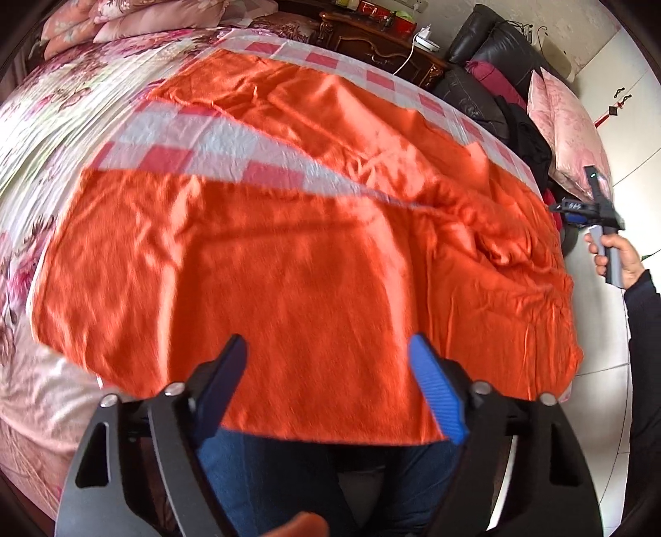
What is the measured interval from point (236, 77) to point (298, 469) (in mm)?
476

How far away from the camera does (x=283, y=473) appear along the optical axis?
0.615 feet

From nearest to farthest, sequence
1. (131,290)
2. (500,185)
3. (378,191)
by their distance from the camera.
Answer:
(131,290) → (378,191) → (500,185)

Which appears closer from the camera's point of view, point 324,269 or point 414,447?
point 324,269

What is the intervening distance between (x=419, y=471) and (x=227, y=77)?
601mm

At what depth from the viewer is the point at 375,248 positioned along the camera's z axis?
0.714 feet

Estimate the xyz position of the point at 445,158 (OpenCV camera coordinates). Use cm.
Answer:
(17.0, -16.4, 32.0)

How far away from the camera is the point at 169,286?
0.157m

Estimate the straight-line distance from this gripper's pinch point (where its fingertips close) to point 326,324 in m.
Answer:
0.056

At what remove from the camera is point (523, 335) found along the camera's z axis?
0.808ft

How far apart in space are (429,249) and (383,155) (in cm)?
12.0

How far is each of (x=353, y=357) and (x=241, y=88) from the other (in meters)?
0.331

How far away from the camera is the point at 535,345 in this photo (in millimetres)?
250

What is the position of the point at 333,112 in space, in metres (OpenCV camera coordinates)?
(0.005, -0.197, 0.277)

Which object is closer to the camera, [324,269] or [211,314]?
[211,314]

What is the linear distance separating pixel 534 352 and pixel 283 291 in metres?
0.331

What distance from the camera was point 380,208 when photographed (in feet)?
0.760

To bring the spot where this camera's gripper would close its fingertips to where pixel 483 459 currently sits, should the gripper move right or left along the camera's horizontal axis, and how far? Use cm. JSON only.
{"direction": "right", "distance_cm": 3.9}

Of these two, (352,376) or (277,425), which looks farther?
(352,376)

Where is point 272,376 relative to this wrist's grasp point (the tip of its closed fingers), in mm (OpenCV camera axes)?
(-39, 38, 32)

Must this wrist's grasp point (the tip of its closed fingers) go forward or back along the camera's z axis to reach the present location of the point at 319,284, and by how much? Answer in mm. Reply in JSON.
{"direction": "forward", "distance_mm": 64}

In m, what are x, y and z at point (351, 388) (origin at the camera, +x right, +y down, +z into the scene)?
(0.016, 0.088, 0.175)

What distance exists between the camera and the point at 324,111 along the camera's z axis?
27.2 cm

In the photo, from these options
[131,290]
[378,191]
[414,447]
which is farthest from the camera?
[414,447]

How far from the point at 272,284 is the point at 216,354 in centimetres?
6.5

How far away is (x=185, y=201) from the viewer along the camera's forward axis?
0.181m

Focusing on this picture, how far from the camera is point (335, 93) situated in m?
0.298
